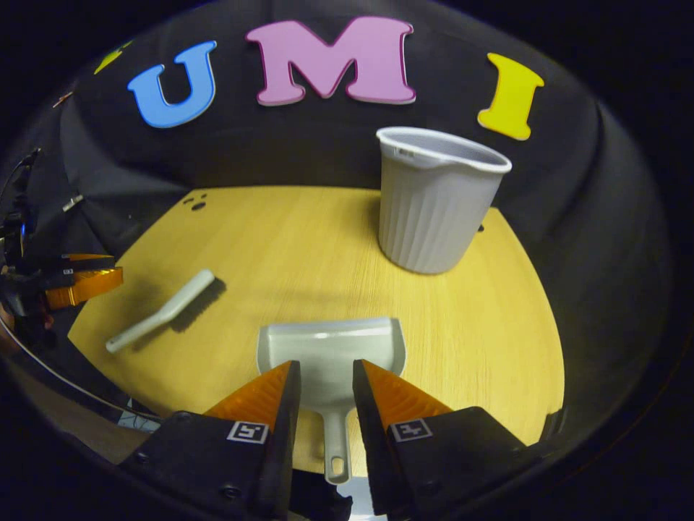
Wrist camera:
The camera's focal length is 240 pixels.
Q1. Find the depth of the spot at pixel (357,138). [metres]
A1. 0.506m

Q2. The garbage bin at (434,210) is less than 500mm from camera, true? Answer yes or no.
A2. yes

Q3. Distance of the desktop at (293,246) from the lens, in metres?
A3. 0.489m

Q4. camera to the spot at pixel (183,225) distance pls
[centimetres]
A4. 55.6cm

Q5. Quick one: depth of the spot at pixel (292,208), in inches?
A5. 23.3in

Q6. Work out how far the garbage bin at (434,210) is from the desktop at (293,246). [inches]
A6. 11.9in

